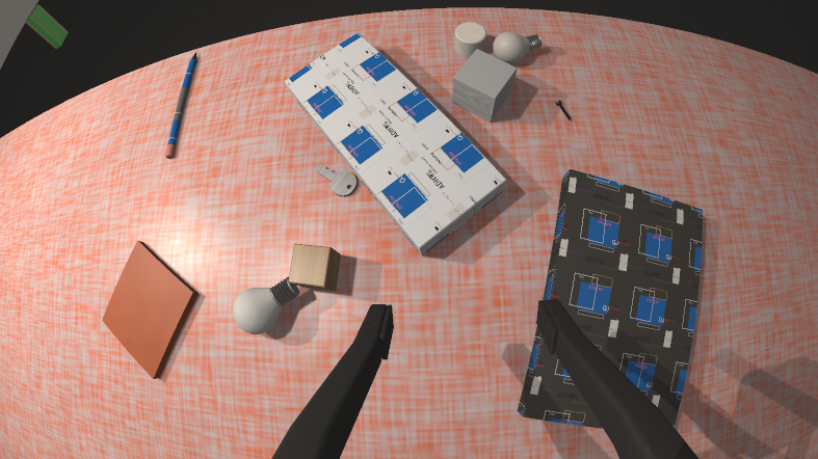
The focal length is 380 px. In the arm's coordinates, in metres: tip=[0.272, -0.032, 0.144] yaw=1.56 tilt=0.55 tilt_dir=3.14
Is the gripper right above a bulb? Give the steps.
Bulb: at (262, 306)
Where the gripper would land: (457, 319)
Offset right in the picture ≈ -0.143 m
Offset up in the picture ≈ 0.008 m
Picture right, in the arm's axes = (cos(yaw), sin(yaw)) = (cos(1.56), sin(1.56)) = (0.011, 1.000)
Picture up, in the arm's axes = (-sin(yaw), cos(yaw)) = (-1.000, 0.011)
Move = offset right * picture right + offset up * picture up = -0.143 * (0.011, 1.000) + 0.008 * (-1.000, 0.011) = (-0.010, -0.143) m
Goal = tip + move = (0.272, -0.032) + (-0.010, -0.143) = (0.262, -0.175) m
Length of the move = sqrt((-0.010)^2 + (-0.143)^2) = 0.143 m
Lined up (within 0.02 m)? 0.143 >= 0.02, so no
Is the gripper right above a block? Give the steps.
Block: at (314, 267)
Where the gripper would land: (457, 319)
Offset right in the picture ≈ -0.102 m
Offset up in the picture ≈ 0.038 m
Picture right, in the arm's axes = (cos(yaw), sin(yaw)) = (cos(1.56), sin(1.56)) = (0.011, 1.000)
Picture up, in the arm's axes = (-sin(yaw), cos(yaw)) = (-1.000, 0.011)
Move = offset right * picture right + offset up * picture up = -0.102 * (0.011, 1.000) + 0.038 * (-1.000, 0.011) = (-0.039, -0.102) m
Goal = tip + move = (0.272, -0.032) + (-0.039, -0.102) = (0.233, -0.134) m
Length of the move = sqrt((-0.039)^2 + (-0.102)^2) = 0.109 m
Lined up (within 0.02 m)? 0.109 >= 0.02, so no
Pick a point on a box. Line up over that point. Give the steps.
Box: at (396, 141)
Where the gripper would land: (457, 319)
Offset right in the picture ≈ -0.042 m
Offset up in the picture ≈ 0.134 m
Picture right, in the arm's axes = (cos(yaw), sin(yaw)) = (cos(1.56), sin(1.56)) = (0.011, 1.000)
Picture up, in the arm's axes = (-sin(yaw), cos(yaw)) = (-1.000, 0.011)
Move = offset right * picture right + offset up * picture up = -0.042 * (0.011, 1.000) + 0.134 * (-1.000, 0.011) = (-0.134, -0.041) m
Goal = tip + move = (0.272, -0.032) + (-0.134, -0.041) = (0.138, -0.073) m
Length of the move = sqrt((-0.134)^2 + (-0.041)^2) = 0.140 m
Lined up before moving (within 0.02 m)? 0.140 >= 0.02, so no
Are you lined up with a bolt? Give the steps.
Bolt: at (559, 104)
Where the gripper would land: (457, 319)
Offset right in the picture ≈ 0.101 m
Offset up in the picture ≈ 0.187 m
Picture right, in the arm's axes = (cos(yaw), sin(yaw)) = (cos(1.56), sin(1.56)) = (0.011, 1.000)
Picture up, in the arm's axes = (-sin(yaw), cos(yaw)) = (-1.000, 0.011)
Move = offset right * picture right + offset up * picture up = 0.101 * (0.011, 1.000) + 0.187 * (-1.000, 0.011) = (-0.186, 0.103) m
Goal = tip + move = (0.272, -0.032) + (-0.186, 0.103) = (0.086, 0.071) m
Length of the move = sqrt((-0.186)^2 + 0.103^2) = 0.213 m
Lined up (within 0.02 m)? 0.213 >= 0.02, so no
